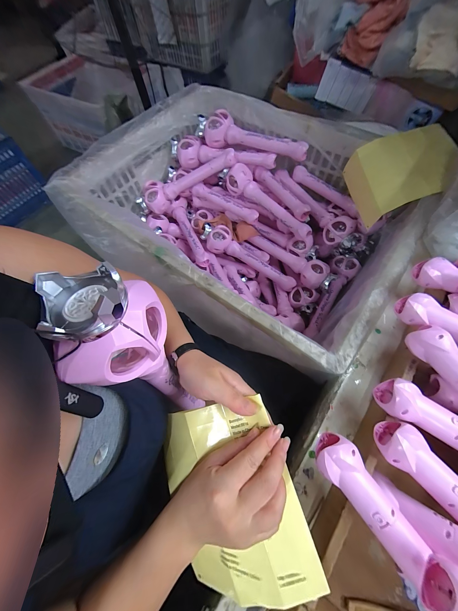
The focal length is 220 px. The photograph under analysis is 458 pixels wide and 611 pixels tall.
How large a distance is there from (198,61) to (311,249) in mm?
1545

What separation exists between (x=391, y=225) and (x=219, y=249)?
49.5 cm

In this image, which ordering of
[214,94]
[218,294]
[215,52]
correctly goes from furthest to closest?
[215,52] > [214,94] > [218,294]

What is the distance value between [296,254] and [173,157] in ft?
1.81

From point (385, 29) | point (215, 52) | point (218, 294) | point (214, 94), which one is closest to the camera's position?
point (218, 294)

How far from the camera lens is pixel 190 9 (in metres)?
1.09

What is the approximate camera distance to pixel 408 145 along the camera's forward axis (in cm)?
54.7

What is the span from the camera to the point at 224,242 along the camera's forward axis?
74.9cm

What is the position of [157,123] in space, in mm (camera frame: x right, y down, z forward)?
(-220, -558, 679)

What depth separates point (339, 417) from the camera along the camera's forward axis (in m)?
0.35

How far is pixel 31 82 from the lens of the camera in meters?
1.40

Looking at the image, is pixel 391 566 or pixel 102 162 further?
pixel 102 162

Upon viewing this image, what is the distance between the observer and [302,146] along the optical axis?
2.137 feet

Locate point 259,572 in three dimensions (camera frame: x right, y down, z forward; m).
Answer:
(0.033, 0.287, 0.238)

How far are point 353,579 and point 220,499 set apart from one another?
0.810 ft

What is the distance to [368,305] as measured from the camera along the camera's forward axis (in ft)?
1.28

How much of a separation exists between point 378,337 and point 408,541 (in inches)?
10.40

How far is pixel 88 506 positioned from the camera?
0.660 ft

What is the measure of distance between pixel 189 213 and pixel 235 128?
12.13 inches

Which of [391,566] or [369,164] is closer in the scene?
[391,566]

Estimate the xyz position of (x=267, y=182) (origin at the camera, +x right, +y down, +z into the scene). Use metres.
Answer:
(0.133, -0.428, 0.772)

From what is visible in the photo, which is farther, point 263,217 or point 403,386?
point 263,217

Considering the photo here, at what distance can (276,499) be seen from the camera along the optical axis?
0.20m
